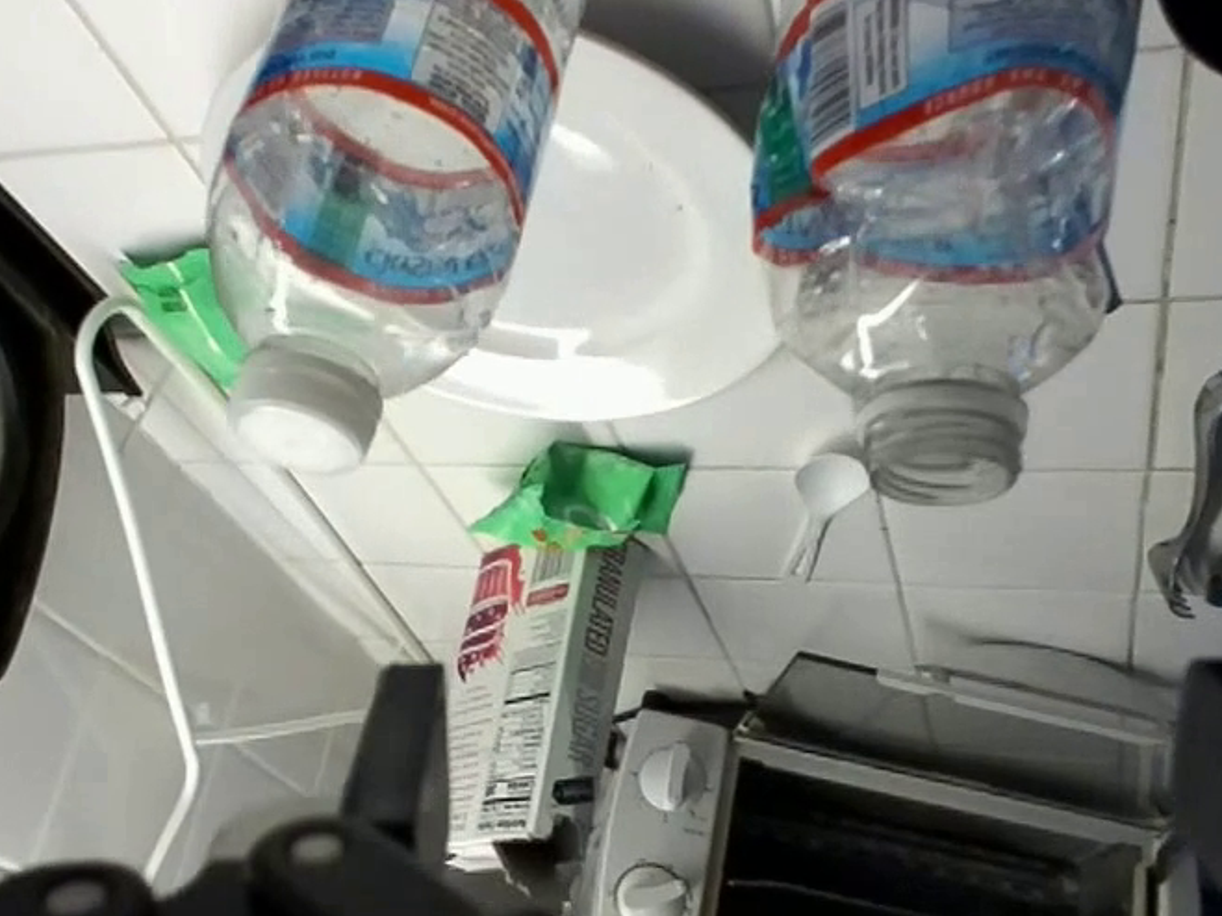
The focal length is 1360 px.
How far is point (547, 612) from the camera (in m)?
0.686
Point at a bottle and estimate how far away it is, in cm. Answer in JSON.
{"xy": [368, 199], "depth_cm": 26.1}
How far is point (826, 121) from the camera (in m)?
0.243
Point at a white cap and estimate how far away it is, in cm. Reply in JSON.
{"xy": [301, 397], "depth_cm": 25.4}
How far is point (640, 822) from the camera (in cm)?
85.0
